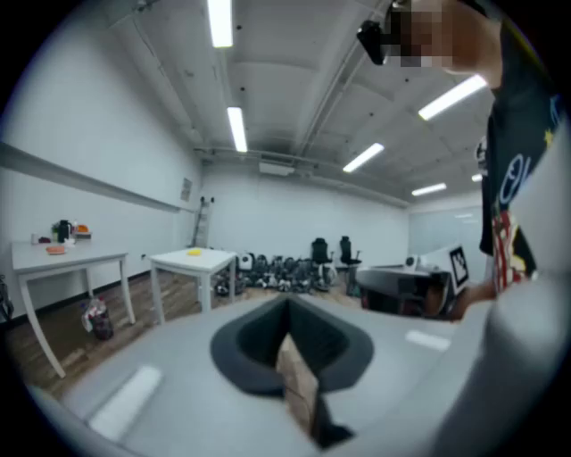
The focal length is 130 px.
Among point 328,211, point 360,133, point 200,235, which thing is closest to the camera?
point 360,133

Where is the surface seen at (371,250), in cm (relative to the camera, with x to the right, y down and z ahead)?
(314.4, 84.0, 448.6)

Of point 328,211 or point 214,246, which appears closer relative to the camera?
point 214,246

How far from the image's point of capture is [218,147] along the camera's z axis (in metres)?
2.743

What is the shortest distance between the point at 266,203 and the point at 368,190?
3.422m

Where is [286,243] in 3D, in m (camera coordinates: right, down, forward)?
(-0.005, 0.462, 3.994)

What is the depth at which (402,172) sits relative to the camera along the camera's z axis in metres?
3.815

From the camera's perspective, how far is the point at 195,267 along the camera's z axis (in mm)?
871

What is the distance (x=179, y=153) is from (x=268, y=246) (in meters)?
3.313

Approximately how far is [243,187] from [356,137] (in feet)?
11.267

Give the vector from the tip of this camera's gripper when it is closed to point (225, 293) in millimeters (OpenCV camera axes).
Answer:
(-953, 950, 1725)

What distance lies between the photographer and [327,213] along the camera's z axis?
4272 millimetres

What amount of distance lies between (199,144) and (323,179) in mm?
3556

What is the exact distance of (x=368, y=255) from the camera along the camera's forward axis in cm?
446.6

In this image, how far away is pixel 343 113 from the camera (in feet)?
7.164

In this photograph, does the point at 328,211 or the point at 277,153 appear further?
the point at 328,211

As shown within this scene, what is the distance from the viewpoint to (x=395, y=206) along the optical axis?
484.9 centimetres

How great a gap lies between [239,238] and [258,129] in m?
2.914

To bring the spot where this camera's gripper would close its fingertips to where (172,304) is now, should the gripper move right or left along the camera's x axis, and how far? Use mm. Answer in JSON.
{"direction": "left", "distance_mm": 1536}

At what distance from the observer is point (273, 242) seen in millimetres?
3928

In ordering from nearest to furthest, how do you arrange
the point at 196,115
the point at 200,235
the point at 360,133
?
1. the point at 196,115
2. the point at 360,133
3. the point at 200,235

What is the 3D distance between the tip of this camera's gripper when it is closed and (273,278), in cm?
305.0

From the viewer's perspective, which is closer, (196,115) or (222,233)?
(196,115)

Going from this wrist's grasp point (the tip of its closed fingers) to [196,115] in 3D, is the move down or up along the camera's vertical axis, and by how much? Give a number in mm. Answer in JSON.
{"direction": "up", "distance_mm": 2325}

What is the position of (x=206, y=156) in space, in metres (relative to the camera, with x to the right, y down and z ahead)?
(-2.310, -2.050, 3.261)

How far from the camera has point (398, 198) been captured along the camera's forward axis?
4256mm

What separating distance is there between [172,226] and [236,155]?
244.6cm
